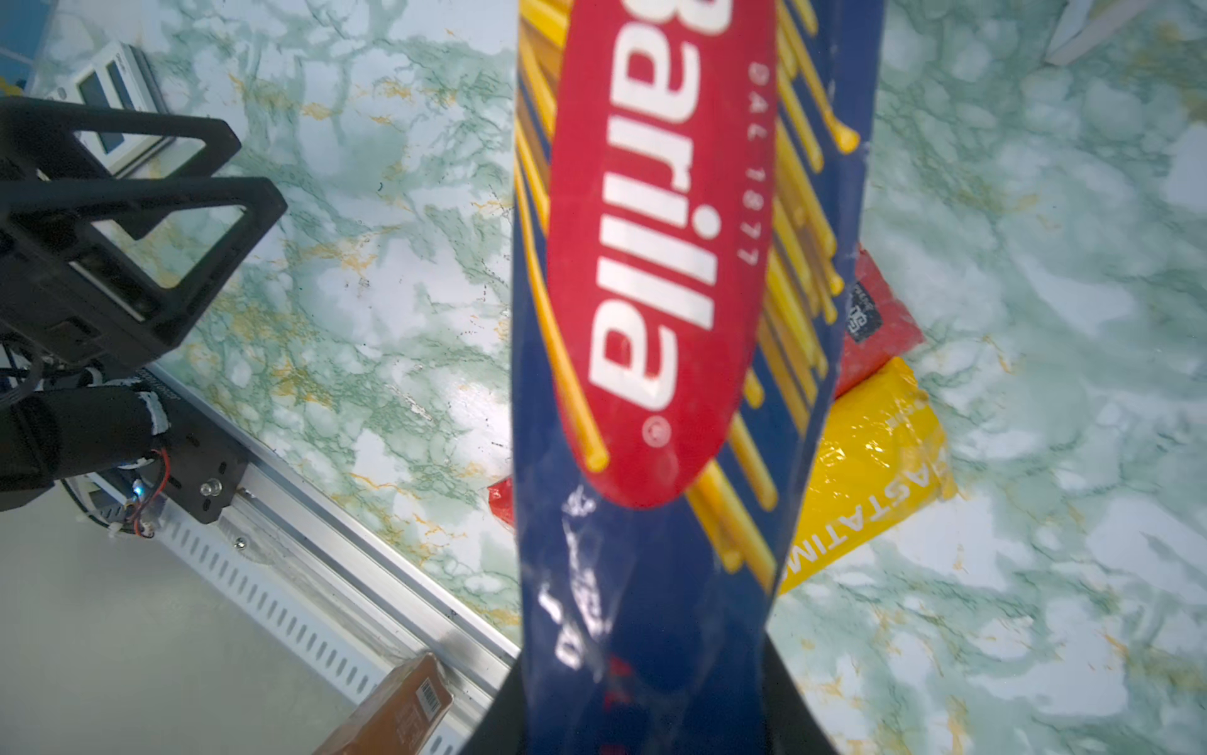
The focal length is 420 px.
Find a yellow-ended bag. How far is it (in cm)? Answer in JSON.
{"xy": [882, 470], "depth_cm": 24.7}
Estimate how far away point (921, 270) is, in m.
0.26
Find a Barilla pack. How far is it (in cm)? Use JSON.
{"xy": [693, 111], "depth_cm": 5.4}
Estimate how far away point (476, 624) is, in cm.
32.9
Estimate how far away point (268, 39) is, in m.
0.32
